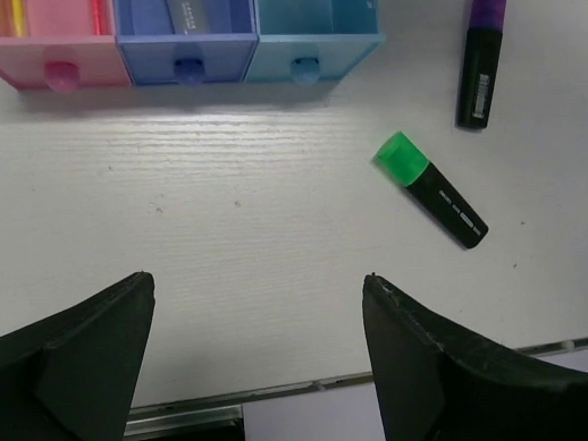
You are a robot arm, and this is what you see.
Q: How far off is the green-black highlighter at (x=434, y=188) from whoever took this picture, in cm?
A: 33.2
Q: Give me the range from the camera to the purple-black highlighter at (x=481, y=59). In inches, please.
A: 13.5
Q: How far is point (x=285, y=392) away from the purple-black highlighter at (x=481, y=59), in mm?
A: 288
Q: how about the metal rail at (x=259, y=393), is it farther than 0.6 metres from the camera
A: No.
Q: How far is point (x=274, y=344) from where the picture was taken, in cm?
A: 31.8
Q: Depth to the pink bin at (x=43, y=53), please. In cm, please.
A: 22.8
